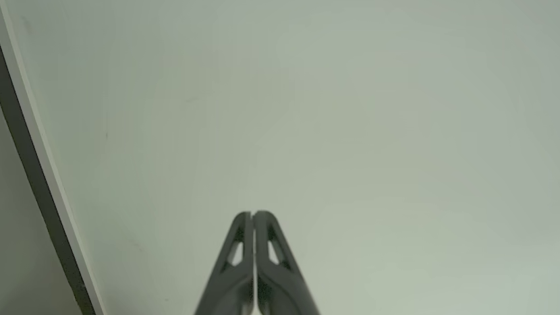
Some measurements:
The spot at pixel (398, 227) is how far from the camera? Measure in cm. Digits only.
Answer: 77.3
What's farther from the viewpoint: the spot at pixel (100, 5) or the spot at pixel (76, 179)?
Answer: spot at pixel (76, 179)
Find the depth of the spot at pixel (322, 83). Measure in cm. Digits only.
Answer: 62.9
